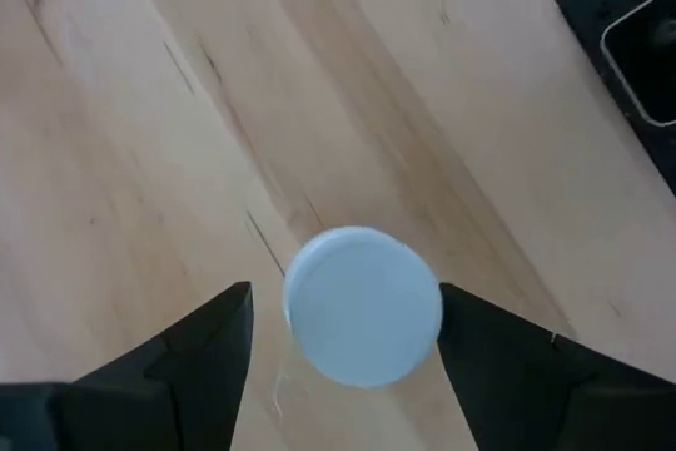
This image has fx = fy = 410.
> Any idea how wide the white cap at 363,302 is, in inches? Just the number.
1.6
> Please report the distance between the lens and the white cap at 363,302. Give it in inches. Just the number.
3.8
